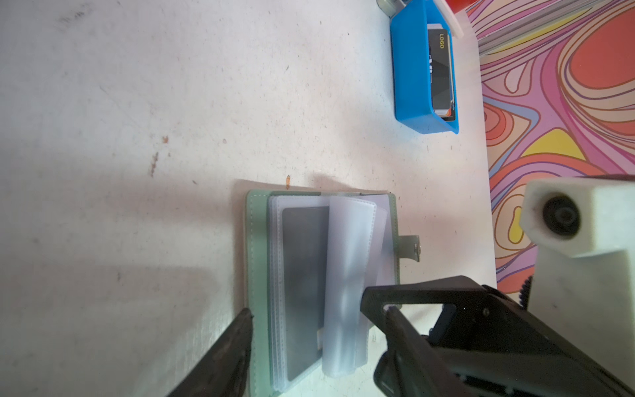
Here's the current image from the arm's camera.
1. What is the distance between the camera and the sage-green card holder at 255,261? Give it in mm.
116 mm
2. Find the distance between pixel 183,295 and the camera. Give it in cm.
9.8 cm
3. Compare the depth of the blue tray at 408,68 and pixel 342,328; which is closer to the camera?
pixel 342,328
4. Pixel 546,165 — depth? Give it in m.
0.575 m
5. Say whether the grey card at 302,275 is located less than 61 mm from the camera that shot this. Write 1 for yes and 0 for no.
0
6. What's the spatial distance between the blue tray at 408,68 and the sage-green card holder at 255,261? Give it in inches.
9.1 in
